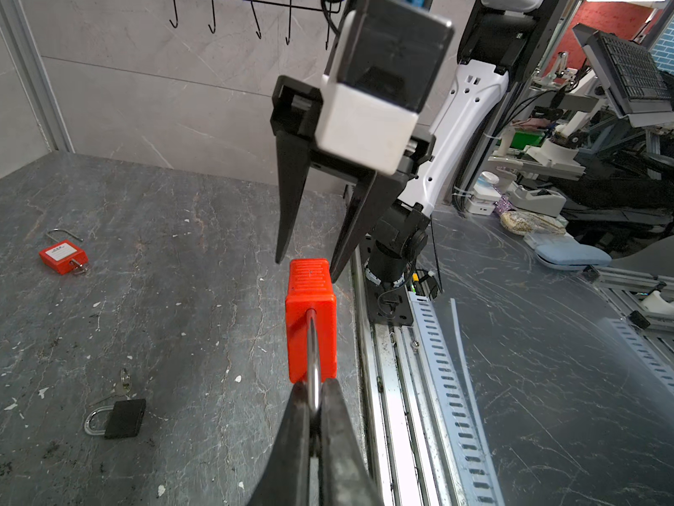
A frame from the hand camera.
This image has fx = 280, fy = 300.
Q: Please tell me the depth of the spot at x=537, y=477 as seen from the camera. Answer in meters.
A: approx. 0.341 meters
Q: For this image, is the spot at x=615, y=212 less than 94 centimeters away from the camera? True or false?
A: false
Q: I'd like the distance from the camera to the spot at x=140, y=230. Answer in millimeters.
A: approx. 488 millimeters
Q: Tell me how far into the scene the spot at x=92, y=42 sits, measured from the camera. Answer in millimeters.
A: approx. 545 millimeters
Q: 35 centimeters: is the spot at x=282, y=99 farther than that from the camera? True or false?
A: false
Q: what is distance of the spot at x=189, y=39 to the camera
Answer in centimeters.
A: approx. 55.4 centimeters
